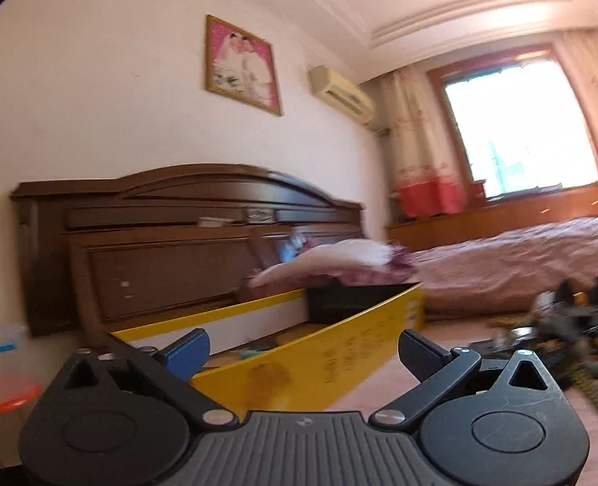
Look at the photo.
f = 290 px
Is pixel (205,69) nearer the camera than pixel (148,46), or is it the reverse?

pixel (148,46)

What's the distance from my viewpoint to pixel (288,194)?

about 5.4 feet

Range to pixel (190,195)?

about 3.8 feet

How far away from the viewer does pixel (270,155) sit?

about 5.5 feet

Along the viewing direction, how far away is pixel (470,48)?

about 7.3 feet

